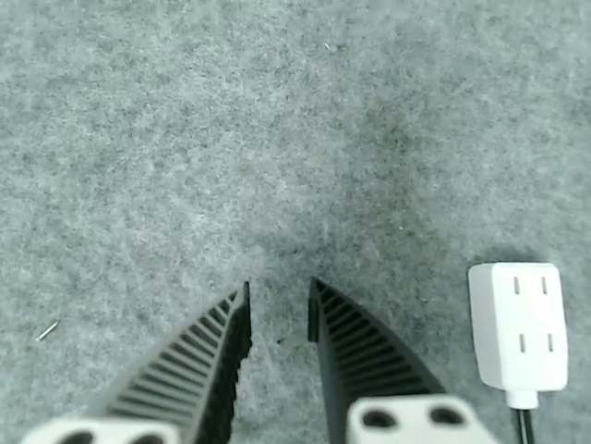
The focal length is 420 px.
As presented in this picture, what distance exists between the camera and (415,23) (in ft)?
0.476

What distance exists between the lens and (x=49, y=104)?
144 mm

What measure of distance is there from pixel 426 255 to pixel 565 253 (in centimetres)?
5.3

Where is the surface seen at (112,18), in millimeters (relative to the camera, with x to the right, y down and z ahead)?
(-61, -71, 149)

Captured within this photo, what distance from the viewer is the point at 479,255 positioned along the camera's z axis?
15.3 centimetres

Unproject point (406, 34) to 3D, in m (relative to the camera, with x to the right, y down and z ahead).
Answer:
(0.041, -0.063, 0.145)

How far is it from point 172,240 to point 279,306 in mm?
43

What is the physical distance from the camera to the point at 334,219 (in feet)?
0.489

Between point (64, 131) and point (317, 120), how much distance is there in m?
0.087

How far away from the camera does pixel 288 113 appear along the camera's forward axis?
0.148 meters

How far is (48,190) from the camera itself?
0.143 meters

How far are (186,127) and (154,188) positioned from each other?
0.079ft

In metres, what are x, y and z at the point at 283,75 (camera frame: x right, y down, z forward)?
(-0.001, -0.051, 0.149)

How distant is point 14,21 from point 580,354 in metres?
0.239

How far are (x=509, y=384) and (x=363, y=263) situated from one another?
6.3 centimetres

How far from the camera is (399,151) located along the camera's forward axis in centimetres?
15.0

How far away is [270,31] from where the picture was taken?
14.9cm

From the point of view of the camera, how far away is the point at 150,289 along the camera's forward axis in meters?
0.143
